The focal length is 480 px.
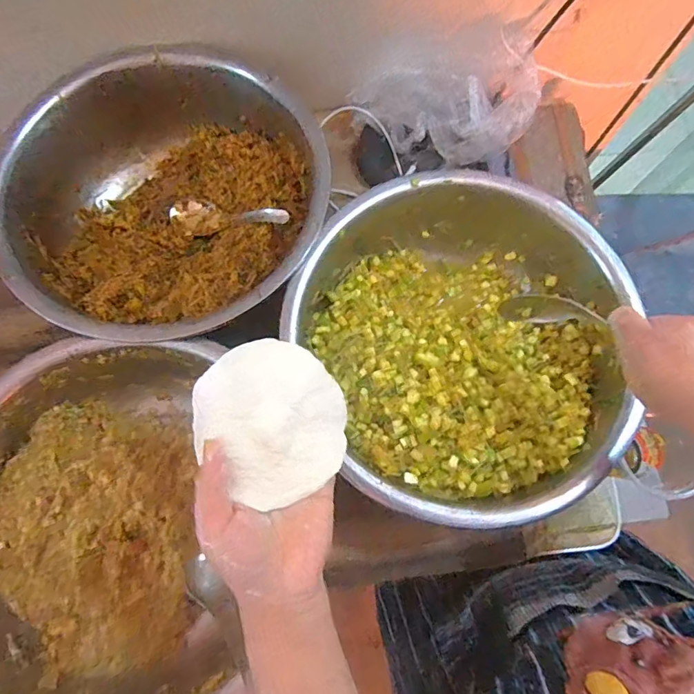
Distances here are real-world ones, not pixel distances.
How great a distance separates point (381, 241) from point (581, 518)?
398 mm

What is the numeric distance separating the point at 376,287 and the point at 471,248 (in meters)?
0.13

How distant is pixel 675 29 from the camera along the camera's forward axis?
64.8cm

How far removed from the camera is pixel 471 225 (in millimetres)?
559

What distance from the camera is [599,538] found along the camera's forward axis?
55.3cm

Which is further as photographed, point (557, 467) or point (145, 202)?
point (145, 202)

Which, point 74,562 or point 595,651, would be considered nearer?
point 595,651

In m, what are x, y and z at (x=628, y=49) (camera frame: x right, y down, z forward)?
(0.417, -0.441, 0.710)

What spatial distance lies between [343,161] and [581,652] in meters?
0.58

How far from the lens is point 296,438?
1.064ft

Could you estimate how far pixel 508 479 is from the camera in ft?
1.47

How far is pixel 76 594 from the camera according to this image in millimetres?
453

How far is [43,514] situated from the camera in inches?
17.63

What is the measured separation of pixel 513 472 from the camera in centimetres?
45.0

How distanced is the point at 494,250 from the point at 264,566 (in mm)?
432

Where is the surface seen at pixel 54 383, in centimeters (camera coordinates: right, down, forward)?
(-28.7, 3.6, 47.0)

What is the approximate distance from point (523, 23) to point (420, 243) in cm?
28.2

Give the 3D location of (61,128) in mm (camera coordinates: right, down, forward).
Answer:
(-311, -238, 523)

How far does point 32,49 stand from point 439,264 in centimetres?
74.3

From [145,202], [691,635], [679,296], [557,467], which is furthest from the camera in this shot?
[679,296]

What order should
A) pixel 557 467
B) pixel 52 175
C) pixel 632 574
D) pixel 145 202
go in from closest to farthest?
1. pixel 632 574
2. pixel 557 467
3. pixel 52 175
4. pixel 145 202

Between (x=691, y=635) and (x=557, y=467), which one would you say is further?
(x=557, y=467)

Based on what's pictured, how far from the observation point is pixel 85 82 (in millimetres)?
522
